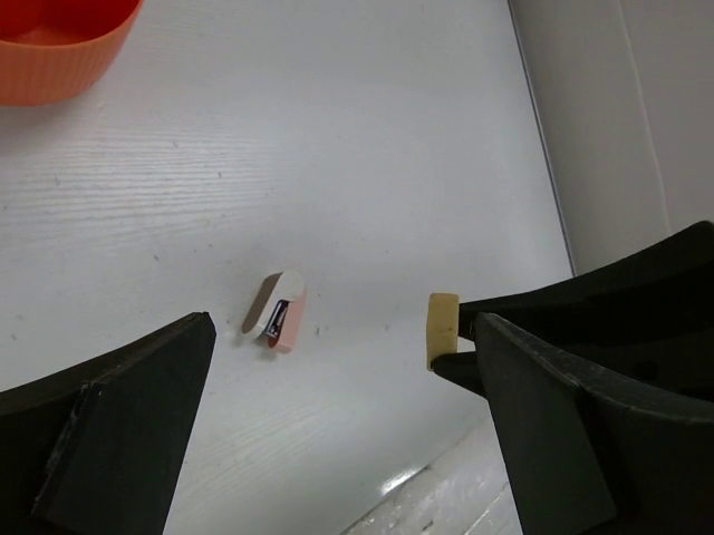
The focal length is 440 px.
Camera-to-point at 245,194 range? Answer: 14.9 inches
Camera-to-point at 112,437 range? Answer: 3.5 inches
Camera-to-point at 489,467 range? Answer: 21.4 inches
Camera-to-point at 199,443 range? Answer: 12.8 inches
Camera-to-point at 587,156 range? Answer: 30.7 inches
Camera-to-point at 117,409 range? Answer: 3.6 inches
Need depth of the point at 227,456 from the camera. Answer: 13.2 inches
